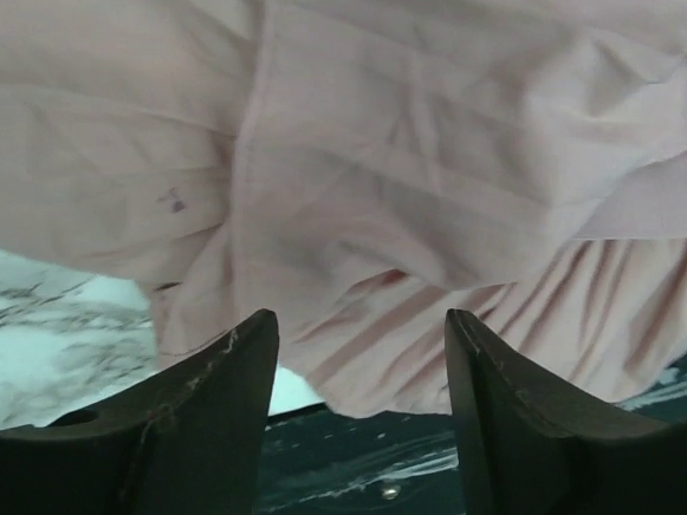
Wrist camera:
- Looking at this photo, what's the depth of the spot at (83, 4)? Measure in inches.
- It's about 7.2 inches away.
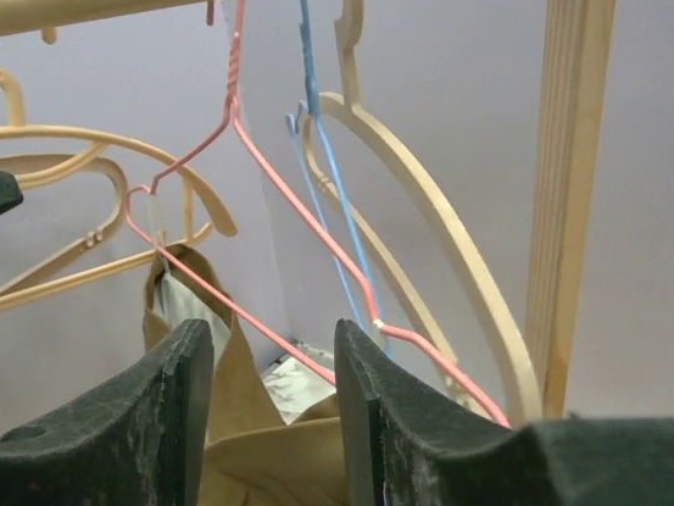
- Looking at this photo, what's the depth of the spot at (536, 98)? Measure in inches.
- It's about 19.3 inches away.
